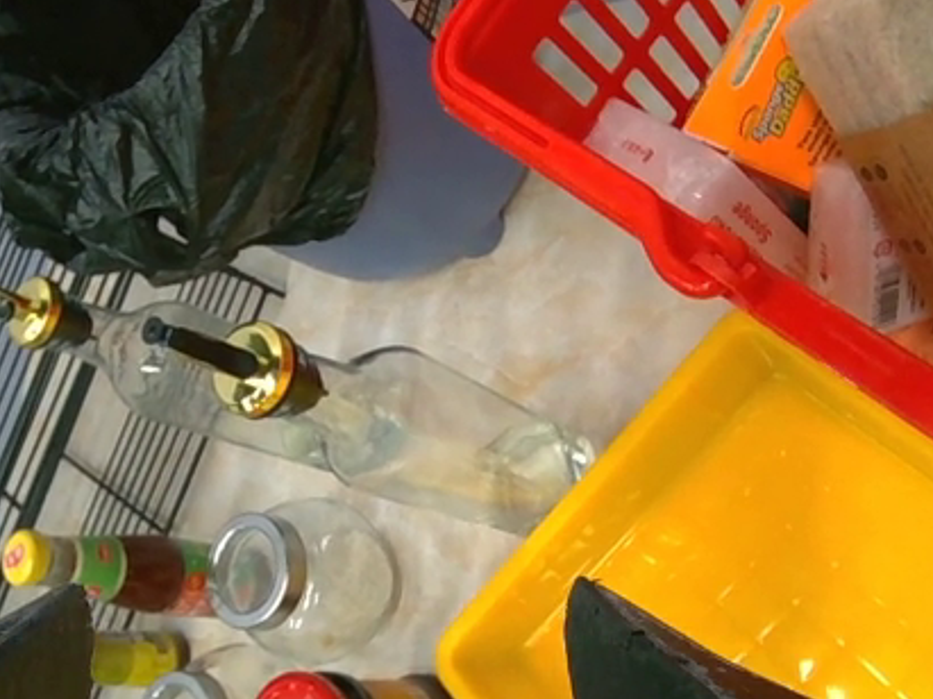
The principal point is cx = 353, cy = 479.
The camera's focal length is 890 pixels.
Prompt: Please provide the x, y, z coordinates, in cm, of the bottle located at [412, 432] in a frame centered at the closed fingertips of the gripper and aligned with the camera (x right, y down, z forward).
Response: (2.8, -4.0, 22.6)

